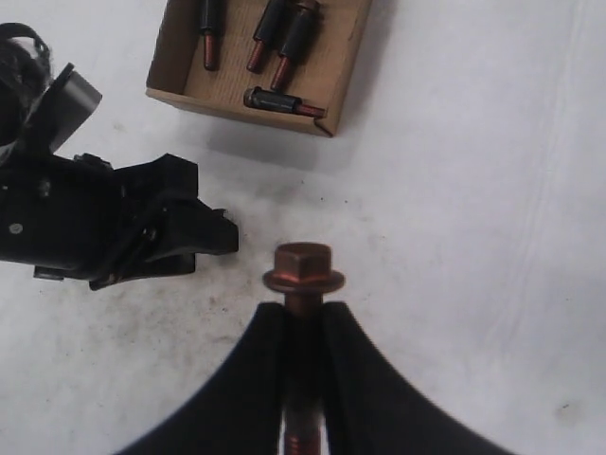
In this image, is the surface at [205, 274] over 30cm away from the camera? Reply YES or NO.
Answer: YES
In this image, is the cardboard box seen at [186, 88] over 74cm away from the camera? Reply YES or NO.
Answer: NO
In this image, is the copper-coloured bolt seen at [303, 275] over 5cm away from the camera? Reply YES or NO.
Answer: YES
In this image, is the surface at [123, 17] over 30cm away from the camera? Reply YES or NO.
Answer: YES
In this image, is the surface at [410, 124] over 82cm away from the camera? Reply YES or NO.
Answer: NO
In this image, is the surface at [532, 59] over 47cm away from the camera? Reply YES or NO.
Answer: NO
